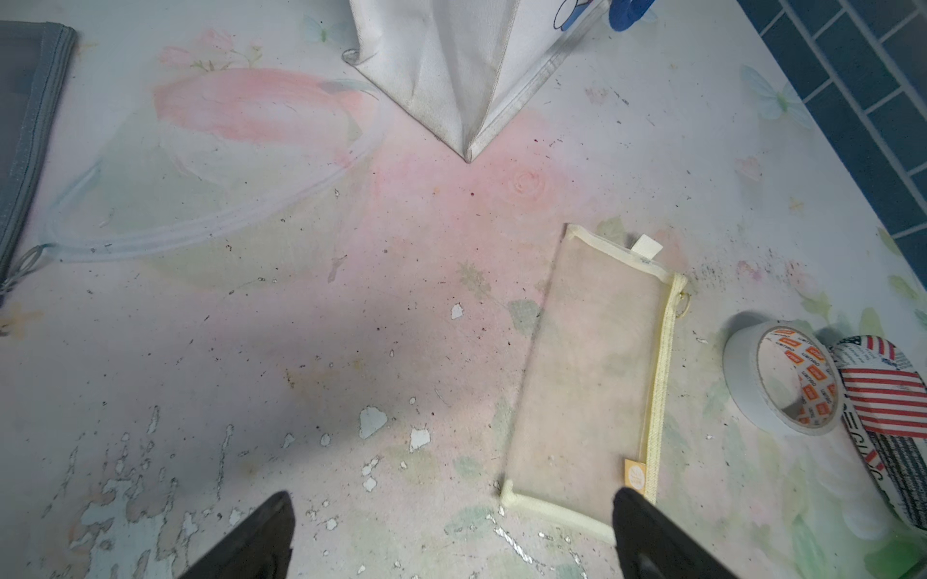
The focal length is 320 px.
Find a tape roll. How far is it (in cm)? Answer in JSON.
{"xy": [770, 354], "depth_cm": 30.9}
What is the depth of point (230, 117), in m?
0.27
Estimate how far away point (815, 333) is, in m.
0.33
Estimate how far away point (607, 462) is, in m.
0.25
